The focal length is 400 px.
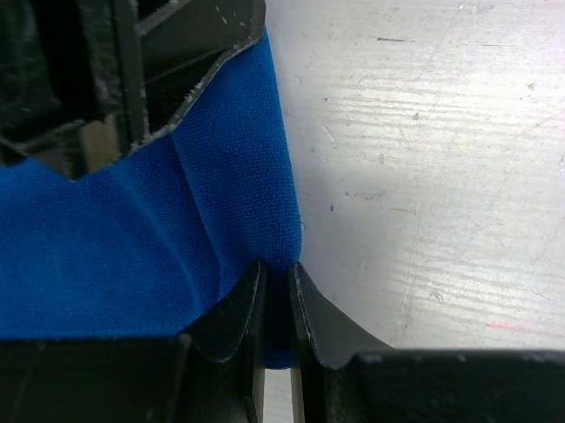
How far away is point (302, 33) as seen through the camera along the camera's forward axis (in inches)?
6.14

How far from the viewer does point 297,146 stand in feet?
0.528

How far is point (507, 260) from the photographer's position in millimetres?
150

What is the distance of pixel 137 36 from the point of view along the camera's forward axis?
0.226 ft

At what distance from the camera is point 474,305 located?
154mm

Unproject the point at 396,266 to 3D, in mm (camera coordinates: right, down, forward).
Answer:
(45, 22, 158)

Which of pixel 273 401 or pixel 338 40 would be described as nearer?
pixel 338 40

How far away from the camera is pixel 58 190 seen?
178mm

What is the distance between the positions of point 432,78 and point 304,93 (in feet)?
0.157

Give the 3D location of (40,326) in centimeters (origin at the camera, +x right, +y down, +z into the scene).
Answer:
(-11.8, 5.6, 19.2)

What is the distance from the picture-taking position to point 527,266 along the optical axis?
0.488 ft

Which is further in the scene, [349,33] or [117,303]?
[117,303]

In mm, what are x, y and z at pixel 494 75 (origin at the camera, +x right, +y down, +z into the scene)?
(76, -49, 144)

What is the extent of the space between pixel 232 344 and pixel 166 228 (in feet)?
0.335

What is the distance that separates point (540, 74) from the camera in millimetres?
141

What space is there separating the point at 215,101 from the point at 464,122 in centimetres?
9.1

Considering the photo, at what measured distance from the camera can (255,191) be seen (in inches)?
5.80

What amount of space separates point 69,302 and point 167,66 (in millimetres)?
137

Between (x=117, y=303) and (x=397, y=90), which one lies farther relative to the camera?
(x=117, y=303)

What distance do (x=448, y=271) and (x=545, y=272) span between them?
34 mm

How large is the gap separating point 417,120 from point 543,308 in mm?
85
